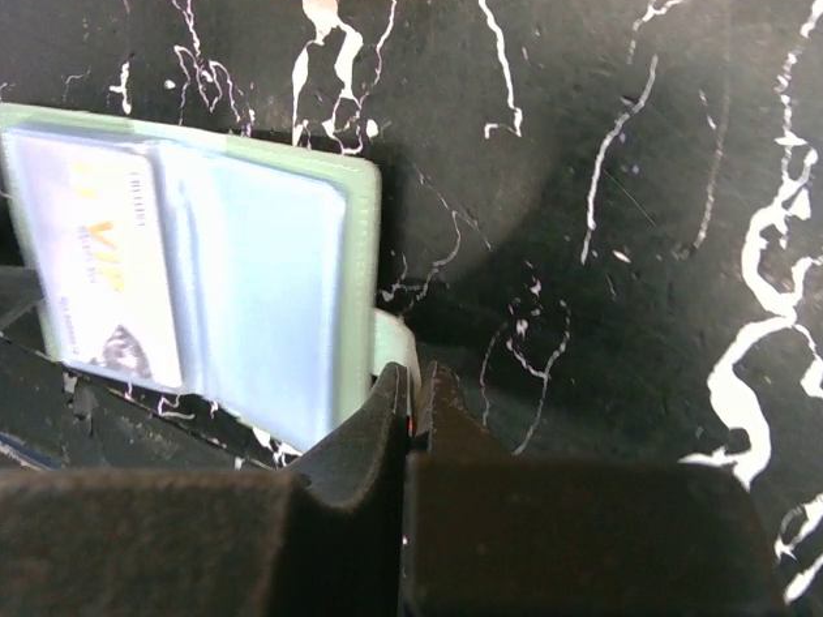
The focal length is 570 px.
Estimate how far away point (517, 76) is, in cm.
14.6
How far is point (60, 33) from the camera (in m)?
0.187
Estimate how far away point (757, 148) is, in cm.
13.5
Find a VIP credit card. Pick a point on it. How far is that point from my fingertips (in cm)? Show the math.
Where the fingertips would meet: at (418, 376), depth ≈ 14.9 cm
VIP credit card: at (88, 180), depth ≈ 18.9 cm
Forward = object depth − fingertip depth = 18.9 − 14.9 = 4.0 cm
Right of the fingertips ≈ -11.4 cm
Down from the fingertips ≈ -6.1 cm
Total distance = √(forward² + right² + down²) = √(4.0² + (-11.4)² + (-6.1)²) = 13.5 cm
